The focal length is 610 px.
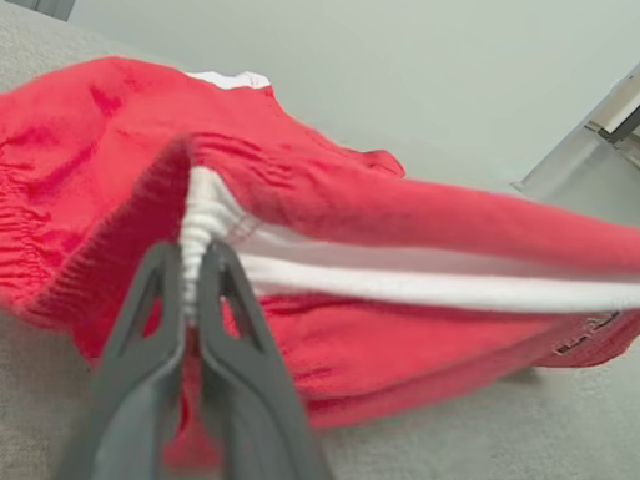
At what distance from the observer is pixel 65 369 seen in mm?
181

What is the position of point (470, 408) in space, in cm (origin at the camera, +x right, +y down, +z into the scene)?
(6.9, 8.0, 31.2)

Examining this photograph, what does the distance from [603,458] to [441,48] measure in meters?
0.71

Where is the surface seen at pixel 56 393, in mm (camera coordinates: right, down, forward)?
(-78, 47, 173)

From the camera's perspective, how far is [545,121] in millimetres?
1191

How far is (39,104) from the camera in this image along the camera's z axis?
207mm

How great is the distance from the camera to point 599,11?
41.35 inches

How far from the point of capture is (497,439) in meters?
0.31

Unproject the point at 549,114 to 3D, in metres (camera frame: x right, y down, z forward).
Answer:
(0.391, -0.221, 1.178)

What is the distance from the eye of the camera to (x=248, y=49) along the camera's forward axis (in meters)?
0.80

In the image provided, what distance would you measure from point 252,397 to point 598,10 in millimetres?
1124

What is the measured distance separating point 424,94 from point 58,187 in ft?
2.85

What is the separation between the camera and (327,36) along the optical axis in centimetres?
84.3

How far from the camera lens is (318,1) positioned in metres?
0.80

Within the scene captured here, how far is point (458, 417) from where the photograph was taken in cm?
30.1
